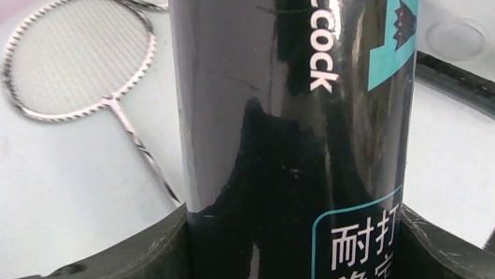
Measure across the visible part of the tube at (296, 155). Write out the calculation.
Actual span ≈ 5.7 cm
Endpoints: (184, 155), (404, 155)
Span in pixels = 404 − 184 = 220 px
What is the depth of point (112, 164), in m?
0.410
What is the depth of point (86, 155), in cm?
41.8
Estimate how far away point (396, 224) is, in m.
0.101
